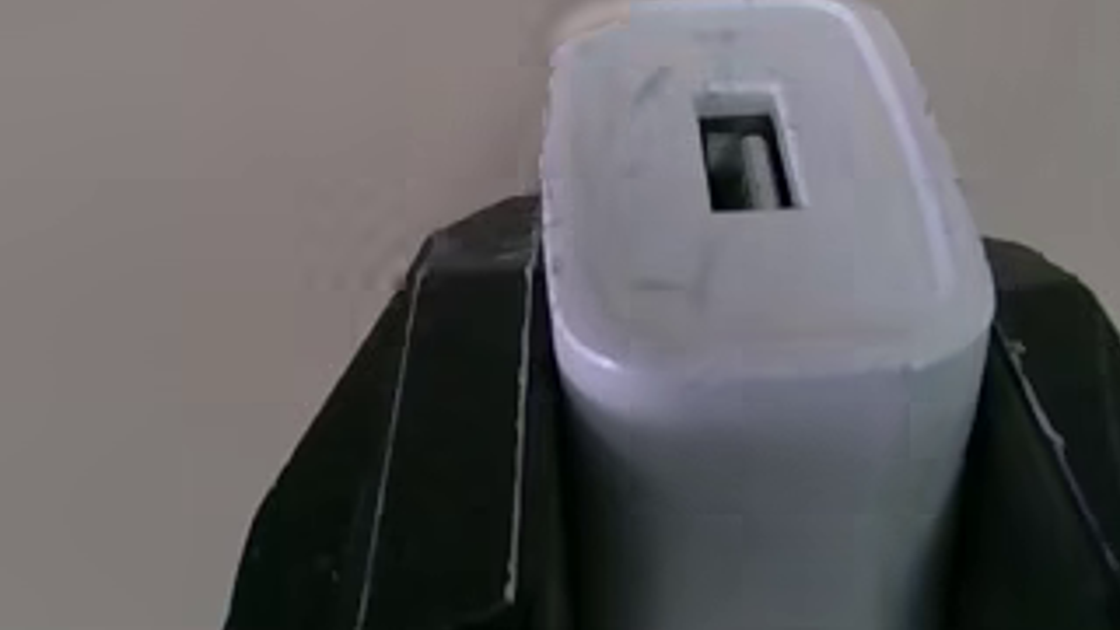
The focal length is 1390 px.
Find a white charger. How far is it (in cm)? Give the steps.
Location: (764, 264)
Opposite edges: (575, 446), (970, 419)
Apparent size = √((970 - 575)² + (446 - 419)²) = 396 px
Physical size ≈ 2.0 cm
Depth = focal length × physical size / apparent size = 1390 × 2.0 / 396 = 7.0 cm
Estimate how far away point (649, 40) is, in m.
0.09
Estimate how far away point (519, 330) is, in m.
0.07
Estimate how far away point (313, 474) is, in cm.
6.5
